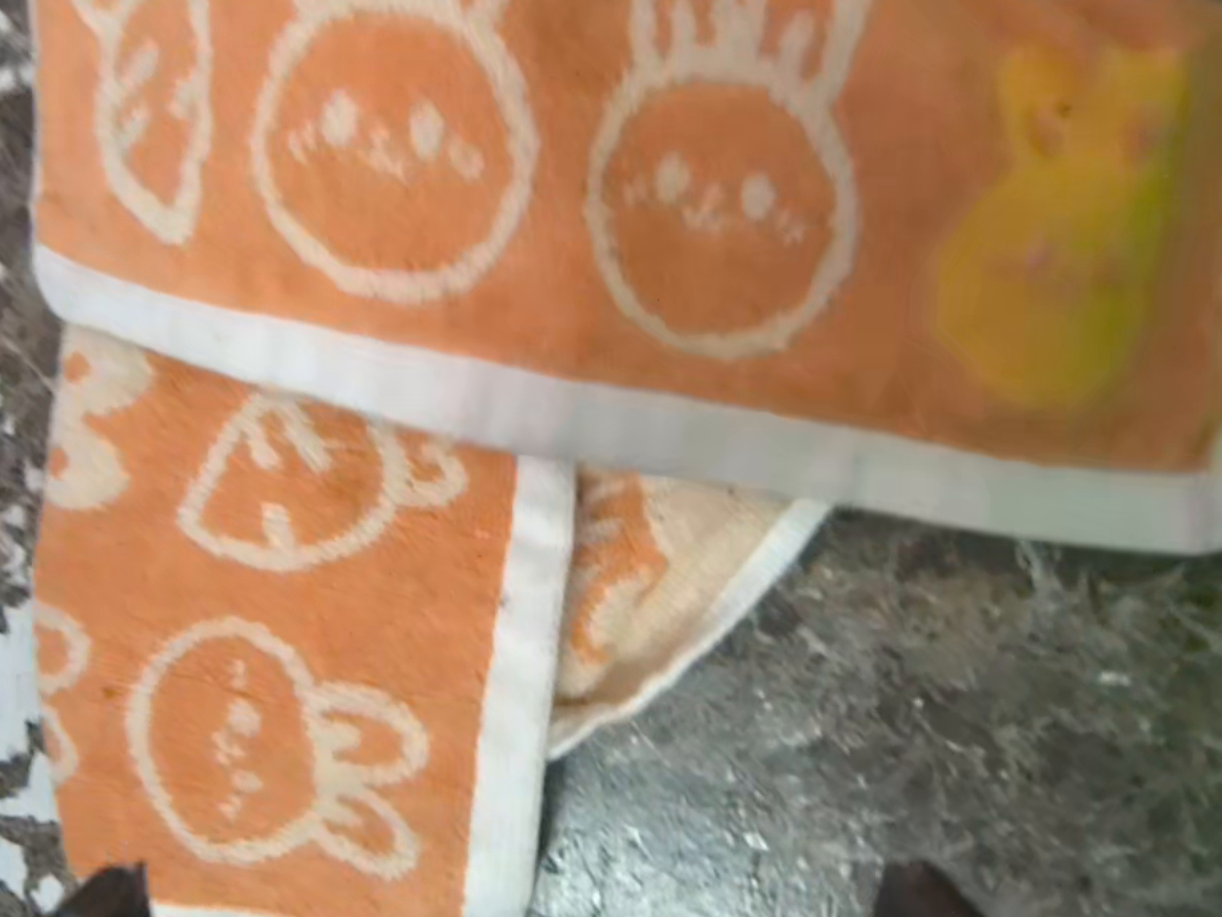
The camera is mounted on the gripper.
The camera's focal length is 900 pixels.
Tell me if the yellow bunny located at (1041,271) would slide into a 20 millimeters opening without touching the sides. Answer: nope
Where along the depth axis is the yellow bunny located at (1041,271), counting from the camera? Answer: 145 millimeters
How distant is the towel located at (543,159) from the yellow bunny located at (1041,271)? Answer: 82 millimeters
